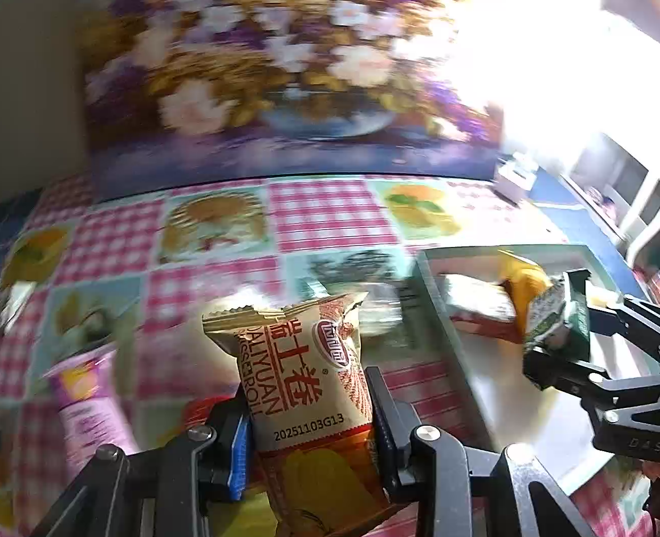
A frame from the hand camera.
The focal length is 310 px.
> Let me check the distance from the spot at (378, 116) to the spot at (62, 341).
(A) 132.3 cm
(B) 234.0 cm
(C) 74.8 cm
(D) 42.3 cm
(D) 42.3 cm
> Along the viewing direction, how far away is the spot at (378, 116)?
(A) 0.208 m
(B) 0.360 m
(B) 0.360 m
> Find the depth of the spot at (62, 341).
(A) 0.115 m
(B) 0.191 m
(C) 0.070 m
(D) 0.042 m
(B) 0.191 m
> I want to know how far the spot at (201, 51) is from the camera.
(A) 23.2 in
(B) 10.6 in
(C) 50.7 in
(B) 10.6 in
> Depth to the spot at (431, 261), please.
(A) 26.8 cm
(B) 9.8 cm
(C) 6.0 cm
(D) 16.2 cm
(A) 26.8 cm
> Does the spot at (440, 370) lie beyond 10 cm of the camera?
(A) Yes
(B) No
(A) Yes
